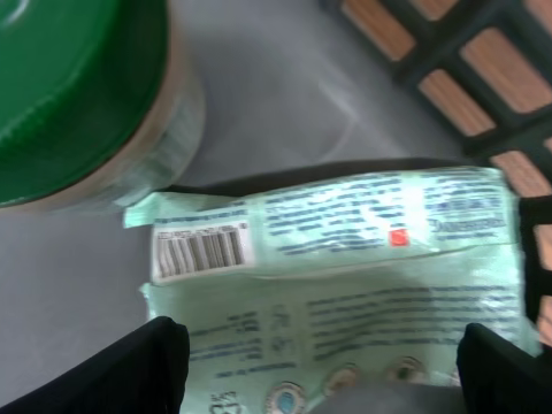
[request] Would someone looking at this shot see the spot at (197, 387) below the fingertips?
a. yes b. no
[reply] a. yes
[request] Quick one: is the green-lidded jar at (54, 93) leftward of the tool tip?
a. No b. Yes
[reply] b. Yes
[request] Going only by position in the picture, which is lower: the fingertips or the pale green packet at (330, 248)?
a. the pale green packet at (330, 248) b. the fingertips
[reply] b. the fingertips
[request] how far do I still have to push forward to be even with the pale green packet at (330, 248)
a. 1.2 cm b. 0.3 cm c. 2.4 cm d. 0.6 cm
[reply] c. 2.4 cm
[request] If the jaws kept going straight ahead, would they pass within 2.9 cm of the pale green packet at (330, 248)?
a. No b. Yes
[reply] b. Yes
